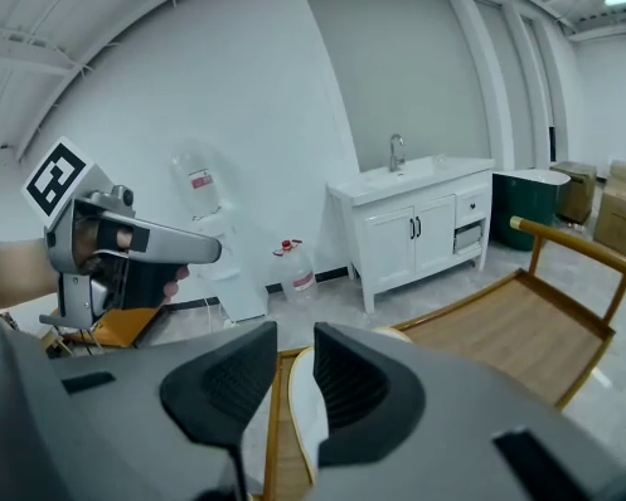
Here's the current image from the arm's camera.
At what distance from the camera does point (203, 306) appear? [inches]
65.9 inches

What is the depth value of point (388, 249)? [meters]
1.041 meters

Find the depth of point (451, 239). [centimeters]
106.0 centimeters

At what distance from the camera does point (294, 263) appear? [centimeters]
131.7 centimeters

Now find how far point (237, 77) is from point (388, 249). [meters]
1.497 meters

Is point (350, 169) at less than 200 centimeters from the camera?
yes

